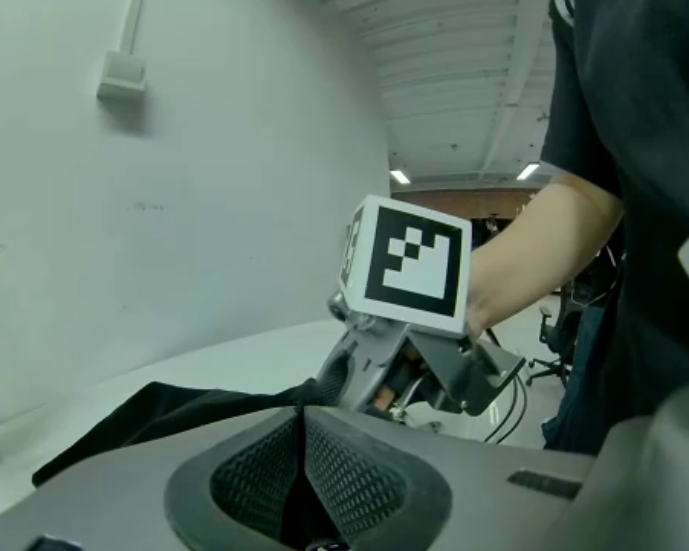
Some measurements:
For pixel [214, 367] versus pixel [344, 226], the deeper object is pixel [344, 226].
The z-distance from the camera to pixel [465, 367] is 4.8 in.
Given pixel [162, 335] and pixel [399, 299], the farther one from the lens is pixel [162, 335].
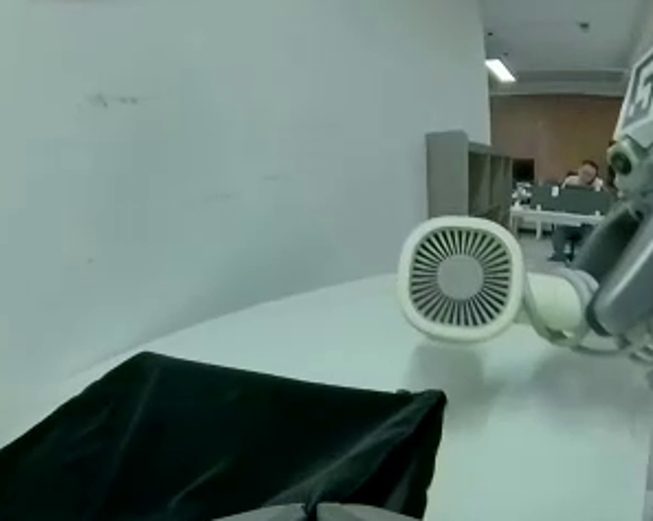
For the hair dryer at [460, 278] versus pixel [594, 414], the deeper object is pixel [594, 414].
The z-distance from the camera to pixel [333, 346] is 14.2 in.
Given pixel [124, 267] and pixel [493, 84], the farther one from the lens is pixel [493, 84].
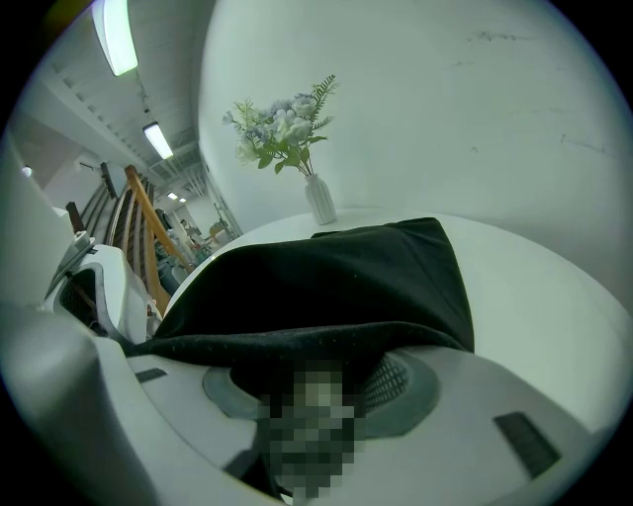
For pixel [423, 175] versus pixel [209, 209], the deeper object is pixel [209, 209].
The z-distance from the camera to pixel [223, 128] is 32.4 in.
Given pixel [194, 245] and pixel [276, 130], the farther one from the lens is pixel [194, 245].
